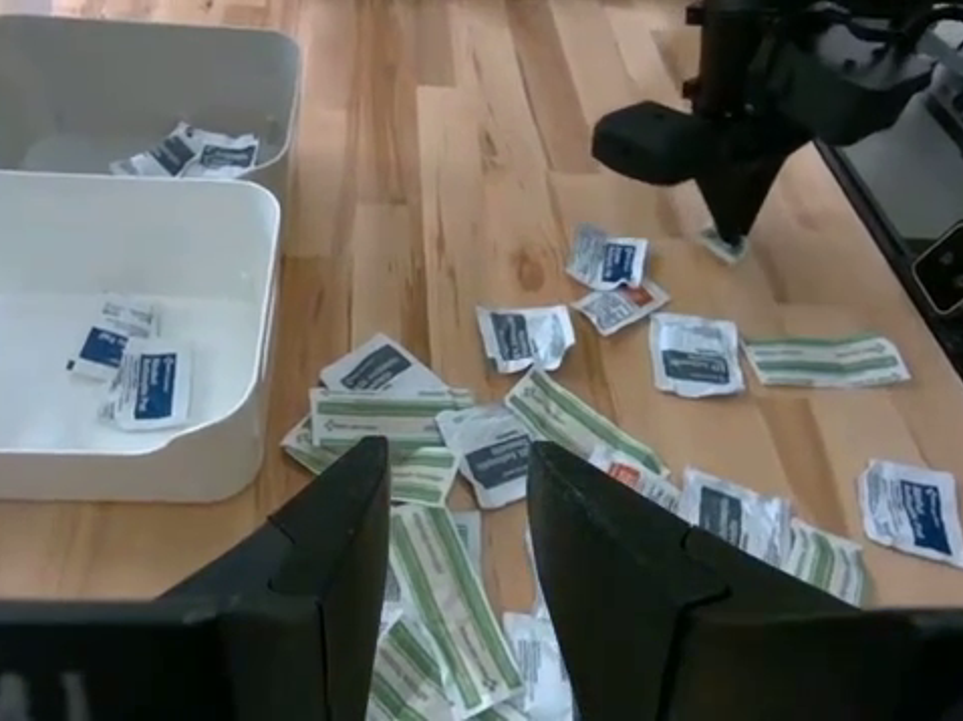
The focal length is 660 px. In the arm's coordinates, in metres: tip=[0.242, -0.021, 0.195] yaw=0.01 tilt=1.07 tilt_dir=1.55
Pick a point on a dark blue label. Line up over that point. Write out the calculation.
Dark blue label: at (921, 498)
Where the gripper would land: below the picture
Offset right in the picture ≈ 0.259 m
Offset up in the picture ≈ 0.108 m
Picture right, in the arm's axes = (cos(yaw), sin(yaw)) = (cos(0.01), sin(0.01)) = (1.000, 0.010)
Picture up, in the arm's axes = (-sin(yaw), cos(yaw)) = (-0.010, 1.000)
Move = offset right × picture right + offset up × picture up = 0.259 × (1.000, 0.010) + 0.108 × (-0.010, 1.000) = (0.258, 0.111) m
New position = tip + move = (0.242, -0.021) + (0.258, 0.111) = (0.500, 0.090) m
Distance to move = √(0.258² + 0.111²) = 0.281 m
Lined up to begin with (within 0.02 m)? 0.281 ≥ 0.02, so no
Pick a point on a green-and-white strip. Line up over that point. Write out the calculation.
Green-and-white strip: at (438, 579)
Where the gripper would land: below the picture
Offset right in the picture ≈ 0.012 m
Offset up in the picture ≈ 0.059 m
Picture right, in the arm's axes = (cos(yaw), sin(yaw)) = (cos(0.01), sin(0.01)) = (1.000, 0.010)
Picture up, in the arm's axes = (-sin(yaw), cos(yaw)) = (-0.010, 1.000)
Move = offset right × picture right + offset up × picture up = 0.012 × (1.000, 0.010) + 0.059 × (-0.010, 1.000) = (0.011, 0.059) m
New position = tip + move = (0.242, -0.021) + (0.011, 0.059) = (0.253, 0.038) m
Distance to move = √(0.011² + 0.059²) = 0.060 m
Lined up to begin with (within 0.02 m)? 0.060 ≥ 0.02, so no
